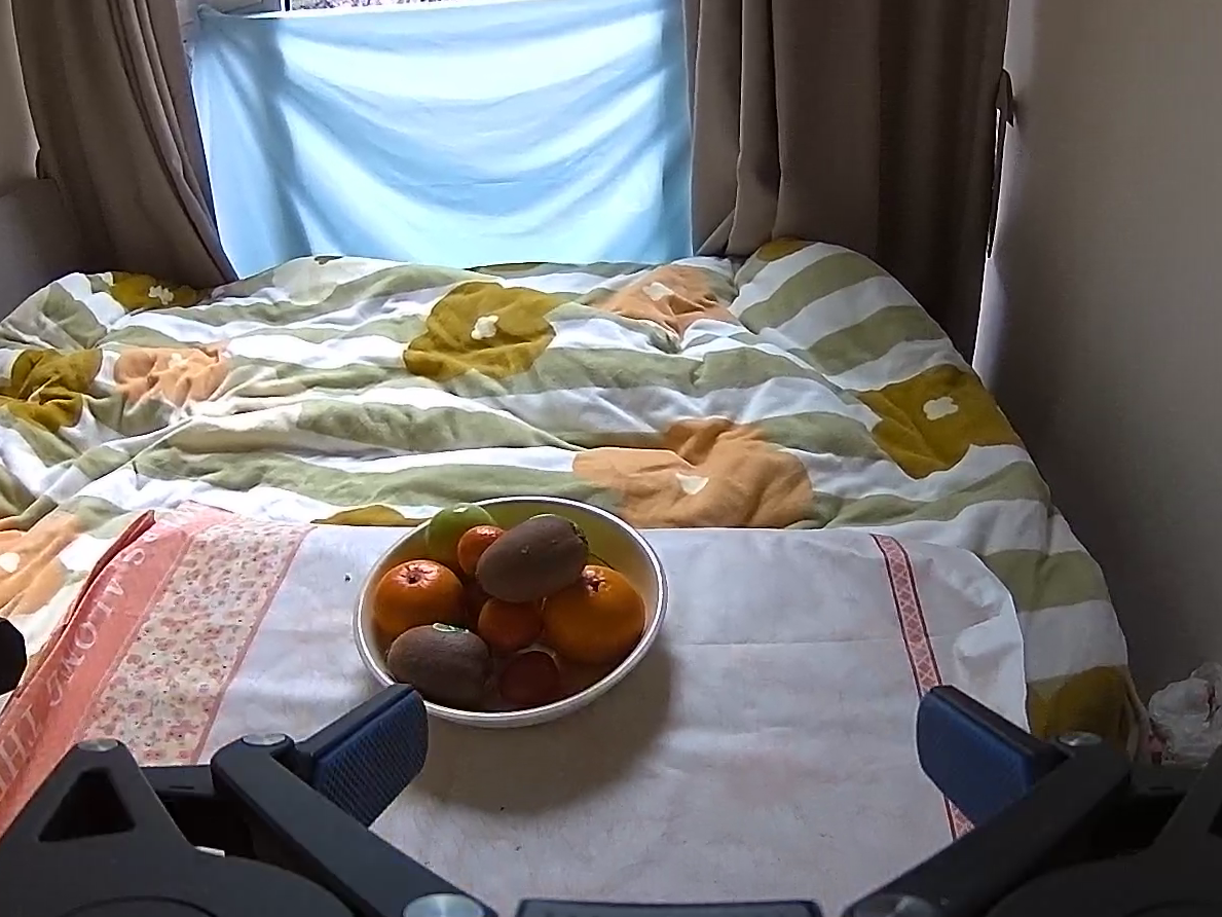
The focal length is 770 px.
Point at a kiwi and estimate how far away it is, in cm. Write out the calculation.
Pixel: (538, 558)
Endpoints: (480, 586), (583, 534)
Size in the image = sqrt((583 - 480)^2 + (586 - 534)^2) = 115 px
True size: about 6.8 cm
Distance from the camera = focal length * true size / size in the image = 770 * 6.8 / 115 = 45.5 cm
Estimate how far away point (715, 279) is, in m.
1.40
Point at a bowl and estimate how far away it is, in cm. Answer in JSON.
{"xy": [617, 544], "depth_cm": 53.1}
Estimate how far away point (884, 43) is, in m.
1.19
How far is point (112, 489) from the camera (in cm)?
94.0
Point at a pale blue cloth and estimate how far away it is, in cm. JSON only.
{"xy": [514, 126], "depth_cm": 151.2}
